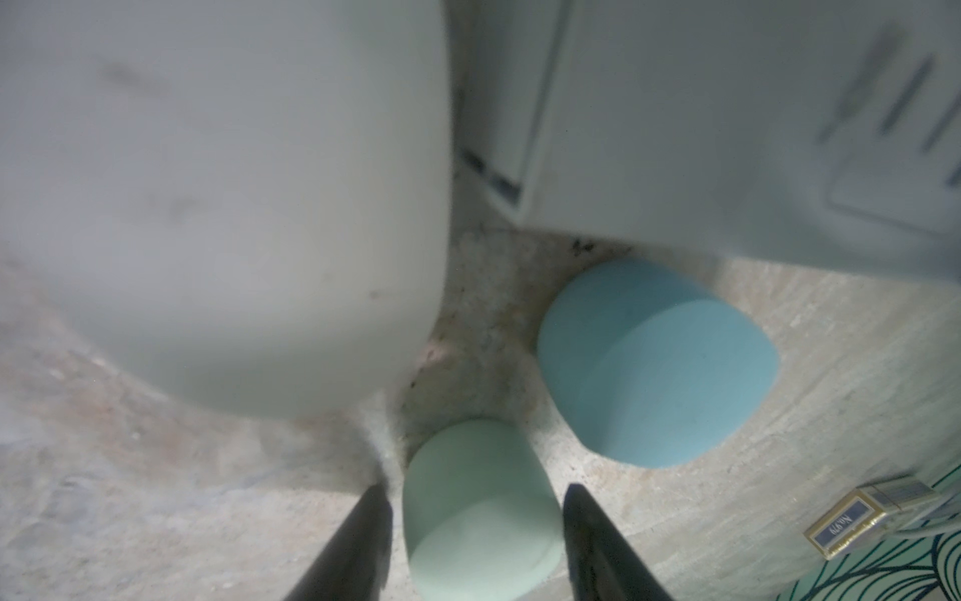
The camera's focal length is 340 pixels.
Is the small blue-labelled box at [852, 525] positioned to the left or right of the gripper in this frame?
right
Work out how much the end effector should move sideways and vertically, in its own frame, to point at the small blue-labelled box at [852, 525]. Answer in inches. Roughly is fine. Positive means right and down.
[11, 6]
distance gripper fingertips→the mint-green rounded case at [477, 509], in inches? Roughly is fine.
1
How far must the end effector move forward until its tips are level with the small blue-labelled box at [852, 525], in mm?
92
